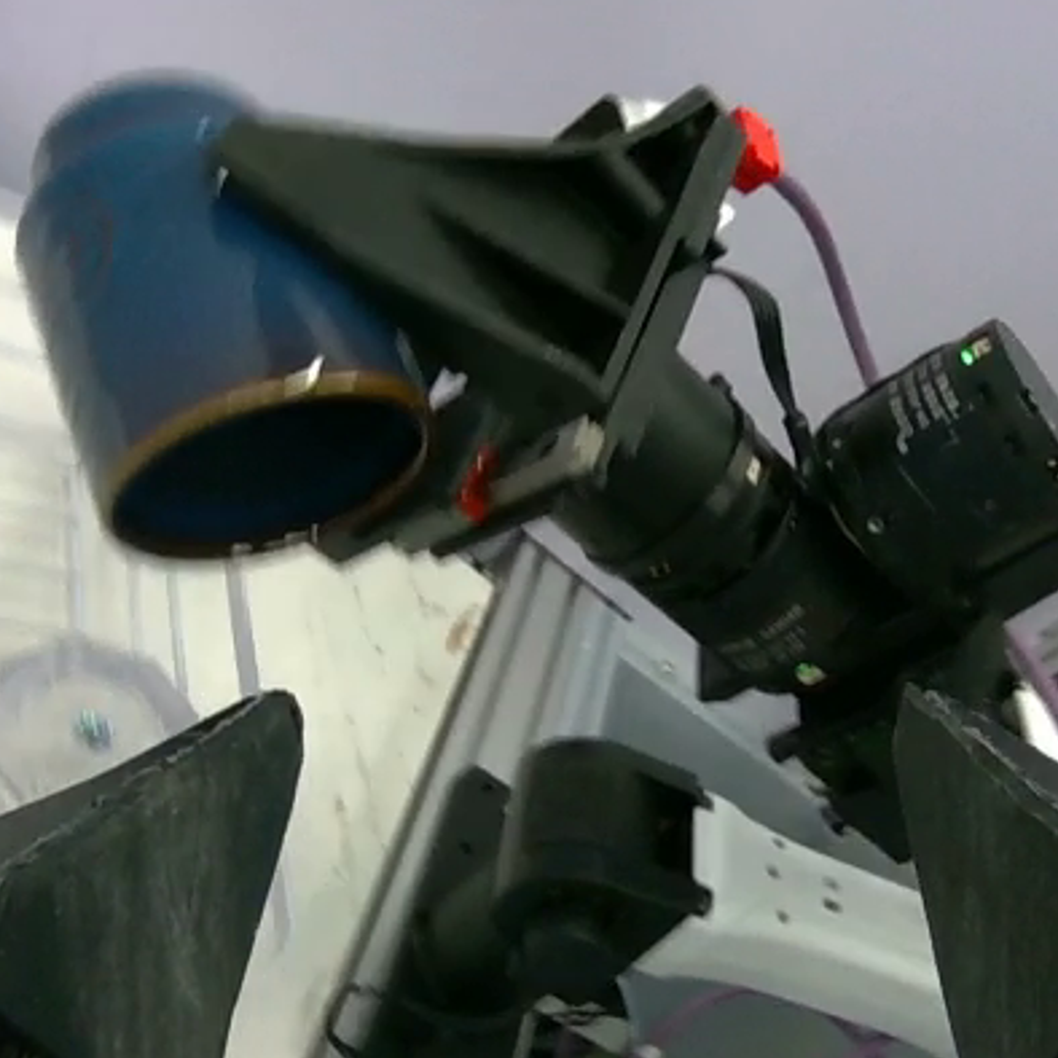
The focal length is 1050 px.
### Could you estimate how far the dark blue cup near column 243, row 404 is from the camera?
A) 341 mm B) 170 mm
B) 170 mm

### I need the width of the dark blue cup near column 243, row 404.
A) 50 mm B) 93 mm C) 27 mm
A) 50 mm

### Tell me how long the dark blue cup near column 243, row 404 is, end to end.
A) 90 mm B) 183 mm C) 45 mm D) 22 mm
A) 90 mm

